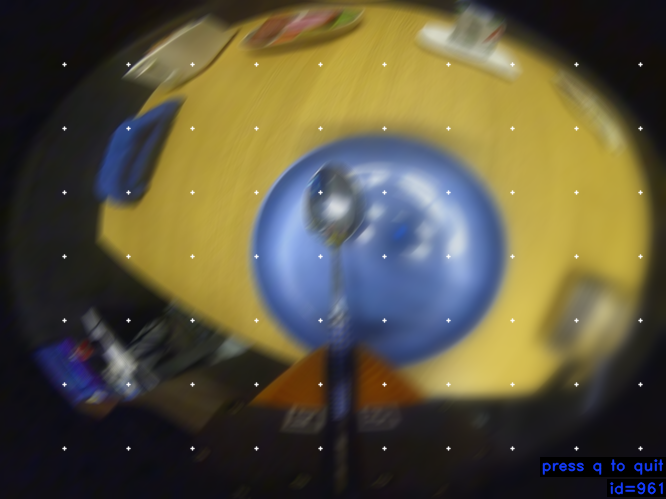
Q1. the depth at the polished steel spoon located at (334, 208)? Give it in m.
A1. ~0.156m

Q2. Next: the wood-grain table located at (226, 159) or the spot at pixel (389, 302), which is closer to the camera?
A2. the spot at pixel (389, 302)

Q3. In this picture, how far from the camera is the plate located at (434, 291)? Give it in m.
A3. ~0.177m

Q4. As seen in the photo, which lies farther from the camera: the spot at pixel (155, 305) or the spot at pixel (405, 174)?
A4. the spot at pixel (155, 305)

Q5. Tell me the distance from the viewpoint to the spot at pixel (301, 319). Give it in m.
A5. ~0.195m

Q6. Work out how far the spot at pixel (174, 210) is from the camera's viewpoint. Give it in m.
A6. ~0.249m

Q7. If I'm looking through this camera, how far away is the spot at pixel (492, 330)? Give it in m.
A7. ~0.173m

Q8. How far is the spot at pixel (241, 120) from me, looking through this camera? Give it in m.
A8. ~0.218m

